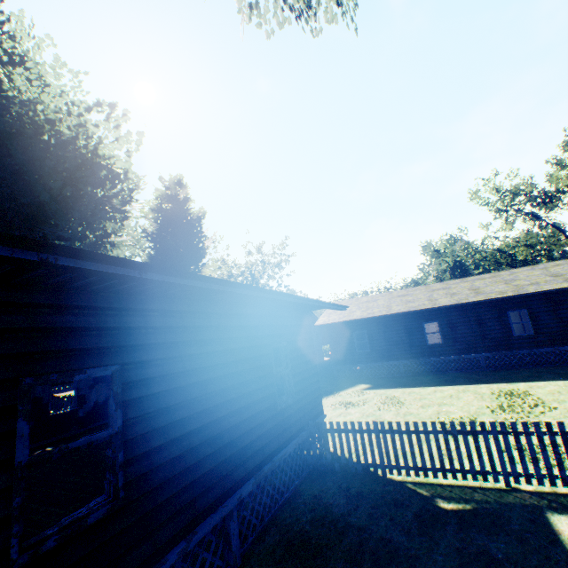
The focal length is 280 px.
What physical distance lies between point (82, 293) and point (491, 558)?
6.88m

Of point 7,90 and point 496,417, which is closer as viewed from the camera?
point 496,417

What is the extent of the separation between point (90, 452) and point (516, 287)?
23456 millimetres

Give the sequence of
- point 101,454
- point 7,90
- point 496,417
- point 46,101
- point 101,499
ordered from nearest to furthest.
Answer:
point 101,499
point 101,454
point 496,417
point 7,90
point 46,101

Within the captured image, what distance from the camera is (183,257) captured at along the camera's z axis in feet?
58.0

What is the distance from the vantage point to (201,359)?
4.94 meters

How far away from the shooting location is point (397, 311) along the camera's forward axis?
20.0m

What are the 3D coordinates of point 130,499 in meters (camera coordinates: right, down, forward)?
(-1.86, 2.59, 3.42)

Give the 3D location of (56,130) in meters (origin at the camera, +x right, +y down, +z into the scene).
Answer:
(-11.33, -7.67, 14.14)

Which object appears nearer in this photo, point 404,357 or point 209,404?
point 209,404

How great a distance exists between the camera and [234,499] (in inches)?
190

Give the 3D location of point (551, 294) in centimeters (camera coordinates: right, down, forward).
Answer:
(1641, 63, 1742)

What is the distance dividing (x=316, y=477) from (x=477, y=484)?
3656mm

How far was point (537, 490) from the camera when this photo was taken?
570cm

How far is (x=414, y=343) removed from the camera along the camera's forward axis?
2039 cm

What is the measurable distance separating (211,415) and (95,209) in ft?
61.7

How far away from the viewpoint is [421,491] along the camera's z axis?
6.20 meters

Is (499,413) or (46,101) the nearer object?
(499,413)

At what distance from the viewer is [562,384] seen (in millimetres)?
12922

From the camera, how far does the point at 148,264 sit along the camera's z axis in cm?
275

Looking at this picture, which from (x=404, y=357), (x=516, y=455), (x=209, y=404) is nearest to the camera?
(x=209, y=404)

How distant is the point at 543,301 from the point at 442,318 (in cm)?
563

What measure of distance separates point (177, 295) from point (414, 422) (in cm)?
621
